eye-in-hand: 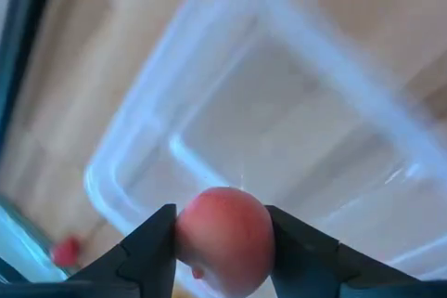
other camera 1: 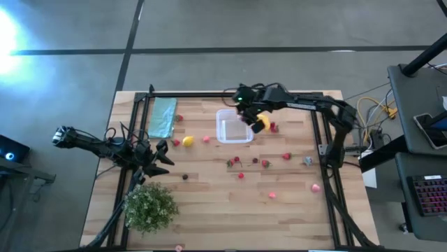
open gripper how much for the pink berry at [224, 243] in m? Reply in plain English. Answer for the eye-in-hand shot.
Probably around 0.03 m.

